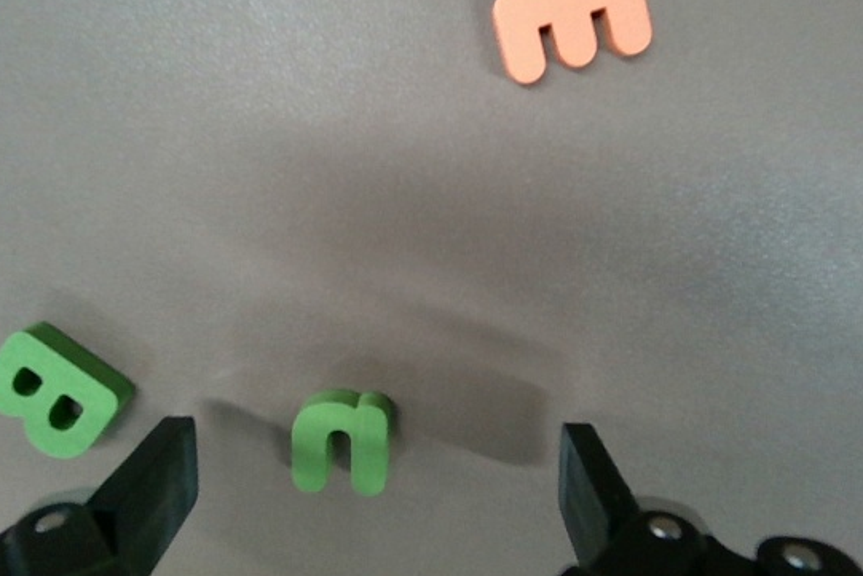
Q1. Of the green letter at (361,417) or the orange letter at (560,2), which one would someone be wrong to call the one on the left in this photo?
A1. The orange letter.

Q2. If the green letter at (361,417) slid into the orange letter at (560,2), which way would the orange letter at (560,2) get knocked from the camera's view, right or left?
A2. Right.

